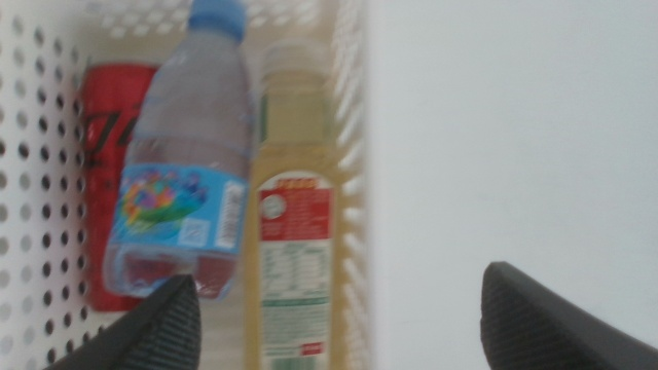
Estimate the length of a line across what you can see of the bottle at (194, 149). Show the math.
True size ~ 5.8 cm
Endpoints: (133, 137), (248, 161)
Size in pixels = sqrt((248 - 133)**2 + (161 - 137)**2) = 117 px
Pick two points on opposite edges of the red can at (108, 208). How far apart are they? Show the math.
True size ~ 14.4 cm
Endpoints: (101, 311), (120, 64)
Size in pixels = sqrt((120 - 101)**2 + (311 - 64)**2) = 248 px
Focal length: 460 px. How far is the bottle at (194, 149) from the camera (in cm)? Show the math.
Distance from the camera = focal length * true size / size in pixels = 460 * 5.8 / 117 = 22.8 cm
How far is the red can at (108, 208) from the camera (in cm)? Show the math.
Distance from the camera = focal length * true size / size in pixels = 460 * 14.4 / 248 = 26.7 cm
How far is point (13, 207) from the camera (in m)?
0.242
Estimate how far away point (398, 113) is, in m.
0.342
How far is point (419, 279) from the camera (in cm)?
33.4
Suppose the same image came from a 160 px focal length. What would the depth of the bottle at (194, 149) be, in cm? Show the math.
Distance from the camera = focal length * true size / size in pixels = 160 * 5.8 / 117 = 7.9 cm
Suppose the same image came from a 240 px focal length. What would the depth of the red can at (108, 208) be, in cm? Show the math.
Distance from the camera = focal length * true size / size in pixels = 240 * 14.4 / 248 = 13.9 cm
